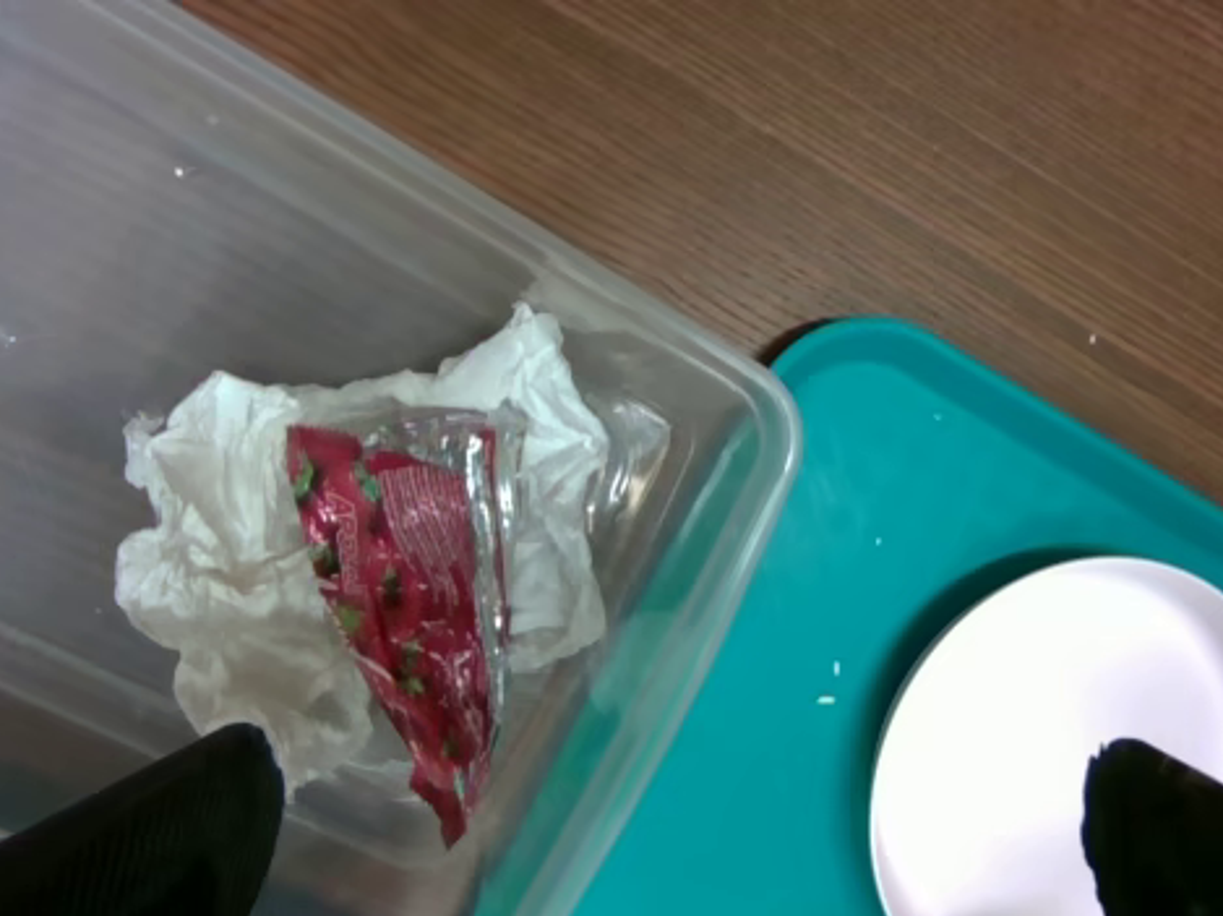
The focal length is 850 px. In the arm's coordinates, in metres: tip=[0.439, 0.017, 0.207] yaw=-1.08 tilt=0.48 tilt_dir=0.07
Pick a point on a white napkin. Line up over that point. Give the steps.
White napkin: pixel (217, 591)
Spot straight below the gripper: (568, 565)
Gap right in the image ≈ -0.102 m
Gap up in the image ≈ -0.006 m
Image right, in the arm's axes = (cos(yaw), sin(yaw)) = (cos(-1.08), sin(-1.08)) = (0.471, -0.882)
Image up, in the arm's axes = (-sin(yaw), cos(yaw)) = (0.882, 0.471)
Move = gap right × image right + gap up × image up = -0.102 × (0.471, -0.882) + (-0.006) × (0.882, 0.471) = (-0.053, 0.087) m
Target = tip + move = (0.439, 0.017) + (-0.053, 0.087) = (0.386, 0.104) m
Distance to move = √((-0.053)² + 0.087²) = 0.102 m
Lined up to begin with (within 0.02 m)? 0.102 ≥ 0.02, so no
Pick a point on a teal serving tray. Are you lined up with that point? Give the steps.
Teal serving tray: pixel (958, 486)
Spot straight below the gripper: (568, 565)
Gap right in the image ≈ 0.153 m
Gap up in the image ≈ 0.024 m
Image right, in the arm's axes = (cos(yaw), sin(yaw)) = (cos(-1.08), sin(-1.08)) = (0.471, -0.882)
Image up, in the arm's axes = (-sin(yaw), cos(yaw)) = (0.882, 0.471)
Move = gap right × image right + gap up × image up = 0.153 × (0.471, -0.882) + 0.024 × (0.882, 0.471) = (0.093, -0.124) m
Target = tip + move = (0.439, 0.017) + (0.093, -0.124) = (0.532, -0.107) m
Distance to move = √(0.093² + (-0.124)²) = 0.155 m
Lined up (within 0.02 m)? 0.155 ≥ 0.02, so no
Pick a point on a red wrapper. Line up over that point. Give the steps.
Red wrapper: pixel (402, 497)
Spot straight below the gripper: (568, 565)
Gap right in the image ≈ -0.047 m
Gap up in the image ≈ 0.023 m
Image right, in the arm's axes = (cos(yaw), sin(yaw)) = (cos(-1.08), sin(-1.08)) = (0.471, -0.882)
Image up, in the arm's axes = (-sin(yaw), cos(yaw)) = (0.882, 0.471)
Move = gap right × image right + gap up × image up = -0.047 × (0.471, -0.882) + 0.023 × (0.882, 0.471) = (-0.002, 0.052) m
Target = tip + move = (0.439, 0.017) + (-0.002, 0.052) = (0.437, 0.069) m
Distance to move = √((-0.002)² + 0.052²) = 0.052 m
Lined up to begin with (within 0.02 m)? 0.052 ≥ 0.02, so no
